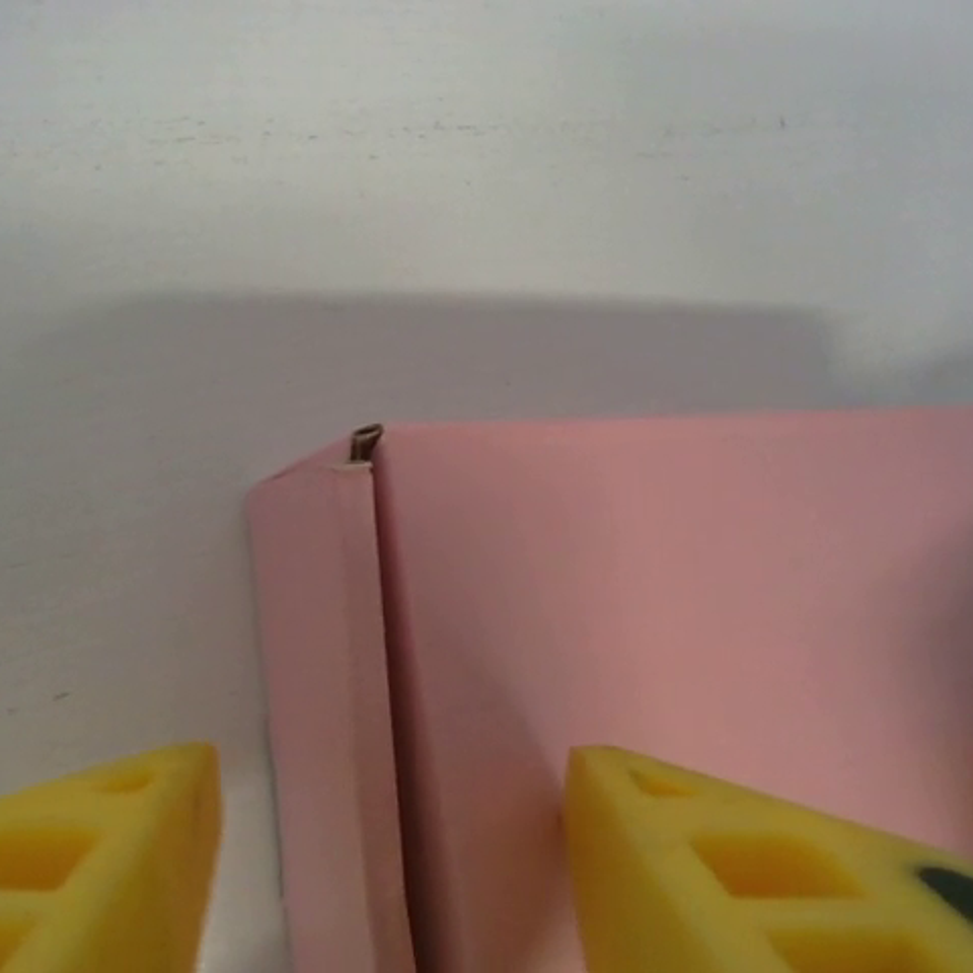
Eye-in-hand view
- gripper to the paper box seen at (773, 603) move?? left right up down fwd back
Answer in centimeters. Say it as you would aloud.
- Right five centimetres, then up one centimetre, then forward three centimetres.
